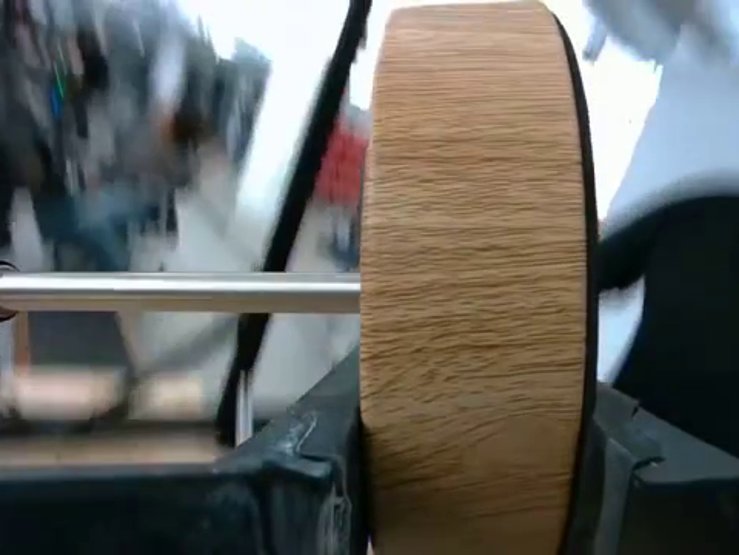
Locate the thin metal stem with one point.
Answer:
[171,290]

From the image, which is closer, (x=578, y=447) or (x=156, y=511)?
(x=156, y=511)

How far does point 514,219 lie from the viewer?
7.3cm

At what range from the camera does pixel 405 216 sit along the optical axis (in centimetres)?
7.4

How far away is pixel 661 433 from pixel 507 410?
20 mm

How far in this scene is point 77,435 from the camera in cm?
77.1

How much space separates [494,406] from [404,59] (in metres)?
0.057

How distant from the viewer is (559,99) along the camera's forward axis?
3.04 inches

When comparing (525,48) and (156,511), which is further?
(525,48)

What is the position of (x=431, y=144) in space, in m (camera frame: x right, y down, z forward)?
(0.010, -0.021, 0.077)

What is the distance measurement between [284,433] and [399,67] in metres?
0.060

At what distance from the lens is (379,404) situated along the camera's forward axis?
0.237 feet

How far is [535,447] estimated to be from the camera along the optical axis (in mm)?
71

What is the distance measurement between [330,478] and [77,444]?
2.755 feet

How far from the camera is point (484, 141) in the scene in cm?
7.7

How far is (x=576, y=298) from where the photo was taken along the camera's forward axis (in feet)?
0.231

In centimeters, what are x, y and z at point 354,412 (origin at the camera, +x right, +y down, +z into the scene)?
(-0.2, 2.0, 7.5)
